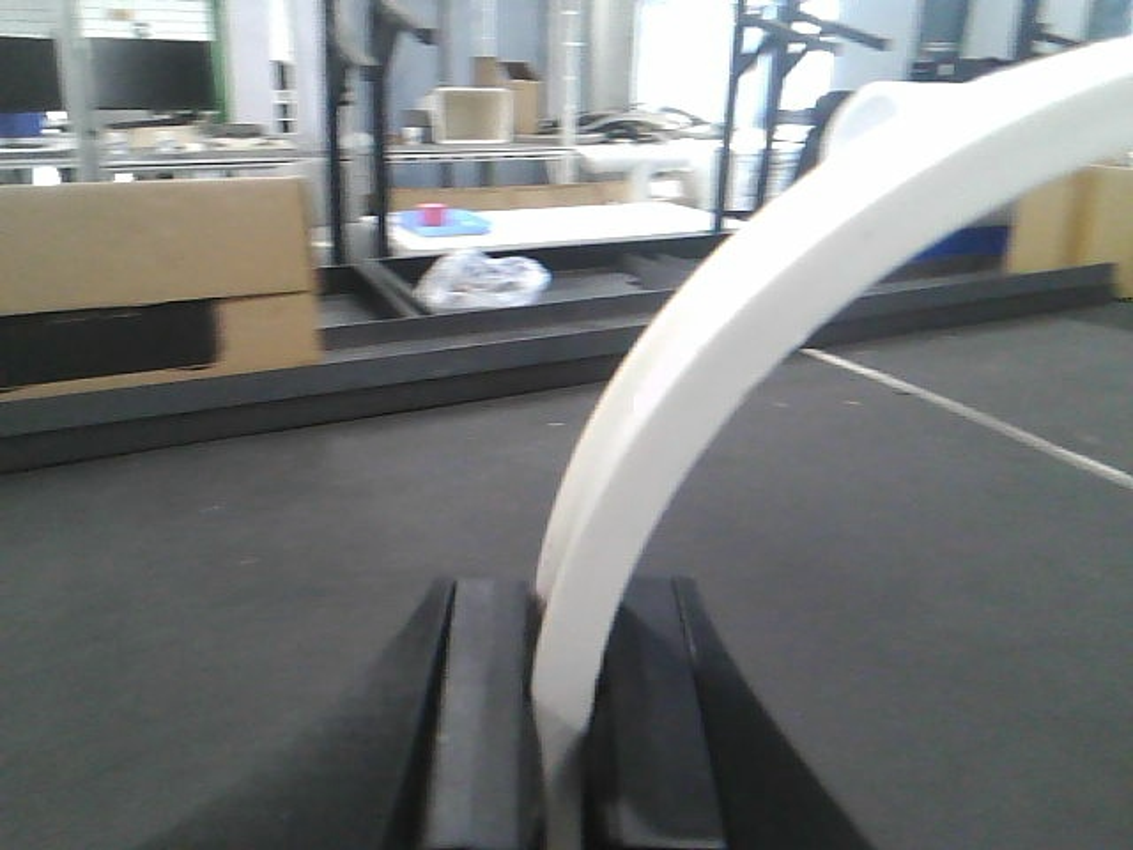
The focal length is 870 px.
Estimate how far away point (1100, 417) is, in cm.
108.1
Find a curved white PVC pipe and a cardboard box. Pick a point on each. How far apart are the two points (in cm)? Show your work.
Curved white PVC pipe: pixel (1032, 123), depth ≈ 7.8 cm
Cardboard box: pixel (154, 282), depth ≈ 87.8 cm
Gap across the image ≈ 44.5 cm
Depth gap = 87.8 − 7.8 = 80.0 cm
Distance = √(gap across the image² + depth gap²) = √(44.5² + 80.0²) = 91.5 cm
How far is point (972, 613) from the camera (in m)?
0.695
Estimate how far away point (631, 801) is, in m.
0.073
